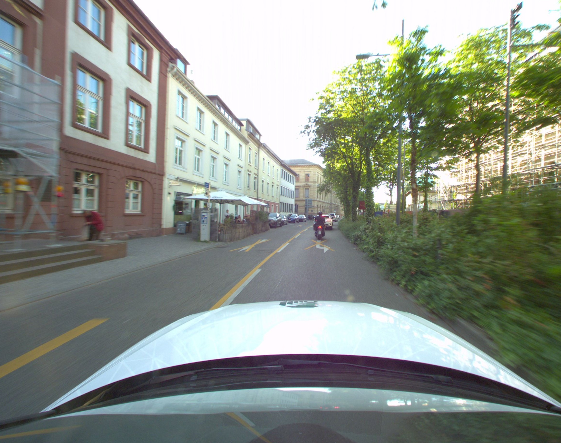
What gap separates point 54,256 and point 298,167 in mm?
68238

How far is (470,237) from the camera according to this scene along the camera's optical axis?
13.8 feet

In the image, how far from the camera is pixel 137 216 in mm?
12576

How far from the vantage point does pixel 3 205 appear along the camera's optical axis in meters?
7.52

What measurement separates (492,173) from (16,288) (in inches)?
483

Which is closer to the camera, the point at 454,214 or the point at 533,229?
the point at 533,229

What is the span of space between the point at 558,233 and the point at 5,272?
12.0m

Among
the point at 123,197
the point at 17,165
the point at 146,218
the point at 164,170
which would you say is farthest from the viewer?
the point at 164,170

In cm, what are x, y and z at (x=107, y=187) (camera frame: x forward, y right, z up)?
(1076, -757, 151)

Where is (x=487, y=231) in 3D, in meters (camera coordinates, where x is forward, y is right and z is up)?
(3.67, 3.44, -0.16)

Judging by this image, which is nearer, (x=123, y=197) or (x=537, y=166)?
(x=123, y=197)

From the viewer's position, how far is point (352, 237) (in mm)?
11194

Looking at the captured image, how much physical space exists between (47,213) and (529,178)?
36945 millimetres

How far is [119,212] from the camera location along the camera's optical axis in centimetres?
1150

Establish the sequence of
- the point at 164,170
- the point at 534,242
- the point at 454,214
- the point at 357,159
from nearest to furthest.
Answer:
the point at 534,242 → the point at 454,214 → the point at 164,170 → the point at 357,159

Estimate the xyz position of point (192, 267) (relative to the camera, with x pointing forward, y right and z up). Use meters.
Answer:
(7.03, -2.55, -1.31)

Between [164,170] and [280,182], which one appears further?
[280,182]

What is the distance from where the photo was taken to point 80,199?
9911 mm

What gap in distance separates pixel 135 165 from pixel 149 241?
384cm

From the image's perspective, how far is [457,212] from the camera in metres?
7.21

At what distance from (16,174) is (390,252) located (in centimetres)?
1095

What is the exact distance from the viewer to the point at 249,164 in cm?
3025

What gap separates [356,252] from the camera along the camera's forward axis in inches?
354
